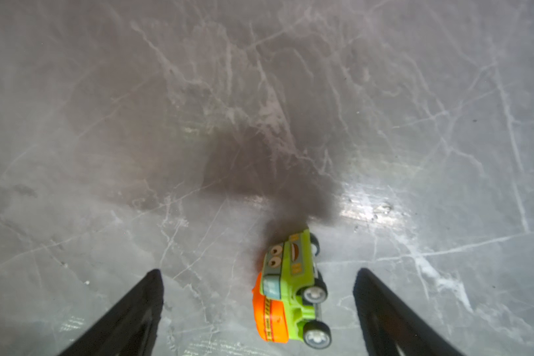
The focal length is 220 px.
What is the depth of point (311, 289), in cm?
9.4
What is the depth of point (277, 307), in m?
0.105
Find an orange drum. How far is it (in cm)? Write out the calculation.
Position in the image: (269, 309)
Endpoints: (254, 310), (283, 306)
Span in pixels = sqrt((283 - 254)^2 + (310 - 306)^2) = 29 px
True span: about 1.5 cm
Distance from the camera = focal length * true span / span in pixels = 220 * 1.5 / 29 = 11.4 cm
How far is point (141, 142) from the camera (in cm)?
10.9
